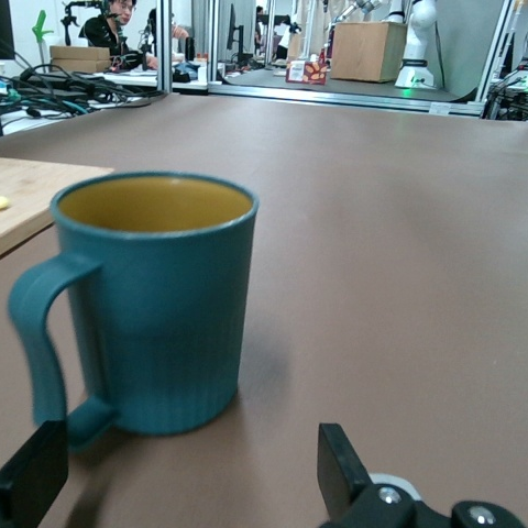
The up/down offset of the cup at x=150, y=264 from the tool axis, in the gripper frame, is 0.065m up.
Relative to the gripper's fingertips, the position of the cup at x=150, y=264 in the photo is higher.
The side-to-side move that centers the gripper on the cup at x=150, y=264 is 0.014m to the left.
